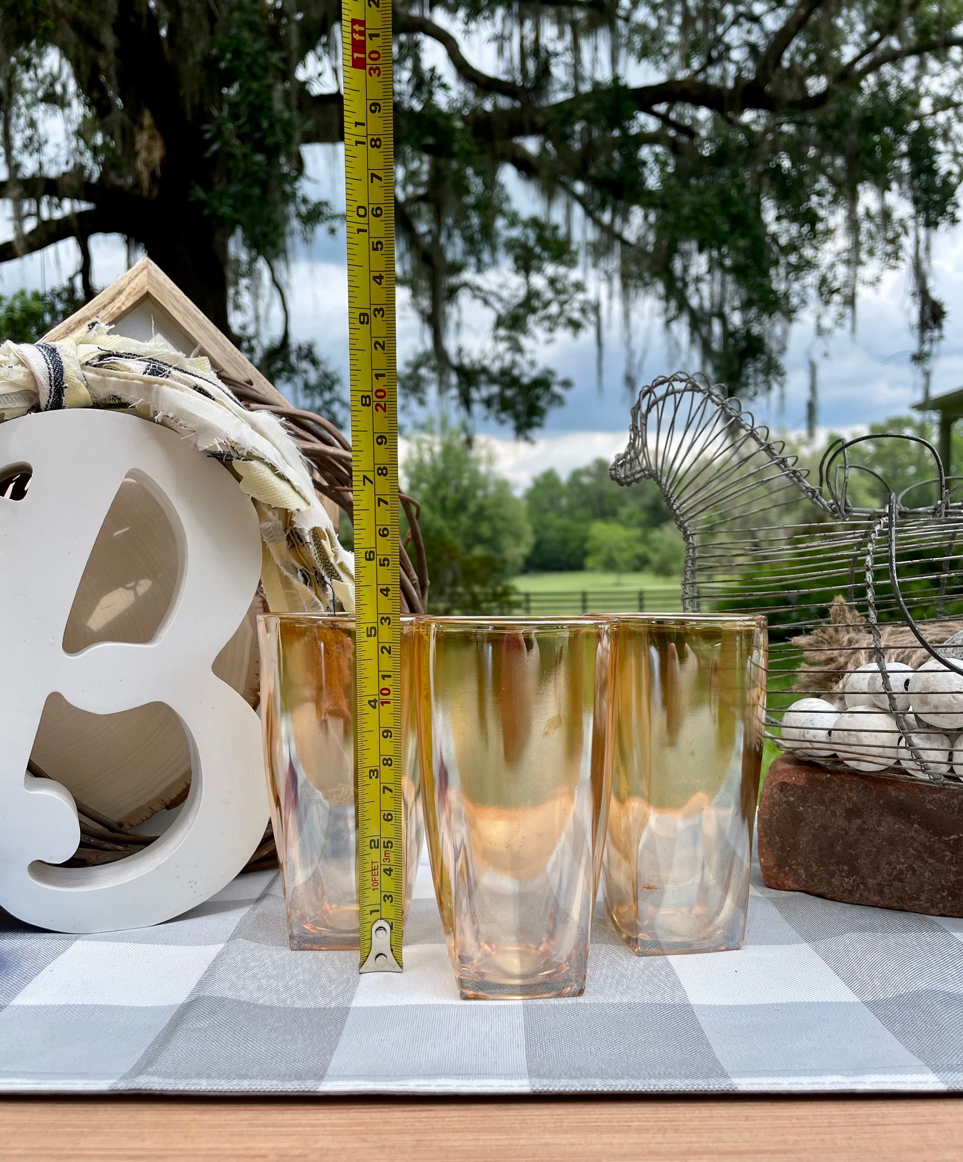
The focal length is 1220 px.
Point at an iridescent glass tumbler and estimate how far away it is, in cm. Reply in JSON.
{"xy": [513, 796], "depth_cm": 42.0}
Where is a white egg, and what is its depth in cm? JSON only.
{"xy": [874, 689], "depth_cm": 48.2}
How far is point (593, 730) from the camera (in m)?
0.424
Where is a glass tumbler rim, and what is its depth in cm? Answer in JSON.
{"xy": [509, 621], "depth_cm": 42.0}
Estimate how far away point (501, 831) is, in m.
0.420
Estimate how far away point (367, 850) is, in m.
0.437
